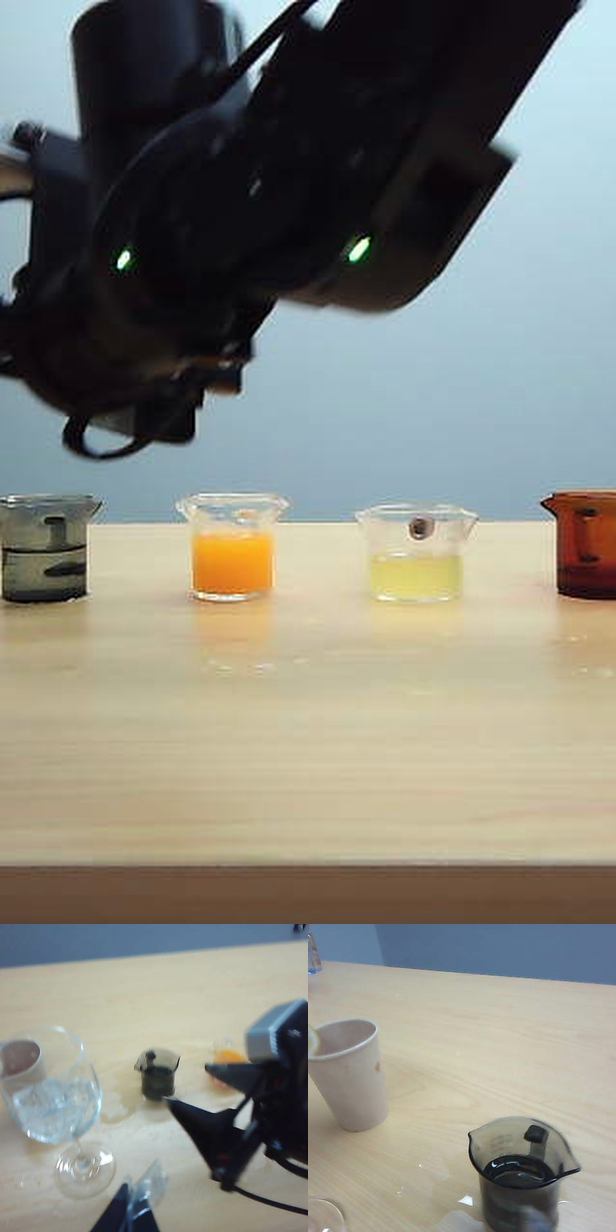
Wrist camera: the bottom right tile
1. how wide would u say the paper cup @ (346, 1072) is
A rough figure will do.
Around 6 cm across.
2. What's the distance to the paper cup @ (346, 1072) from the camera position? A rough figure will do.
About 28 cm from the camera.
